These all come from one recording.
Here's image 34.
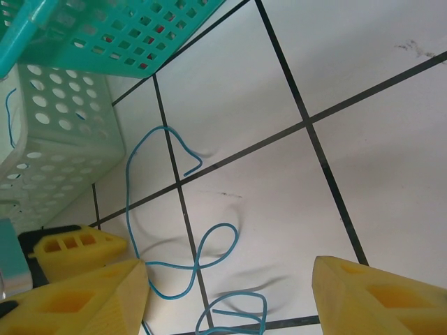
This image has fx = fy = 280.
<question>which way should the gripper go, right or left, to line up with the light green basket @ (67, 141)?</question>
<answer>left</answer>
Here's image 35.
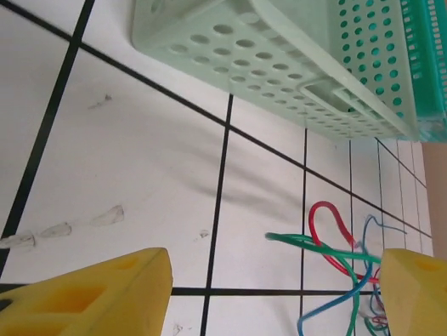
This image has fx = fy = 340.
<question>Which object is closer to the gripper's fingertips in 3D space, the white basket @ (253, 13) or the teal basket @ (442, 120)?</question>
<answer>white basket</answer>
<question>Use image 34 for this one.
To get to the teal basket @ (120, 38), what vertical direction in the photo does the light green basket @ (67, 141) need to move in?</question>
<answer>up</answer>
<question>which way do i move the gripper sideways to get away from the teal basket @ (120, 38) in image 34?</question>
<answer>right</answer>
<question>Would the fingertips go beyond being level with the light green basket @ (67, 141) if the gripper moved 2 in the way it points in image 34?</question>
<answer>no</answer>
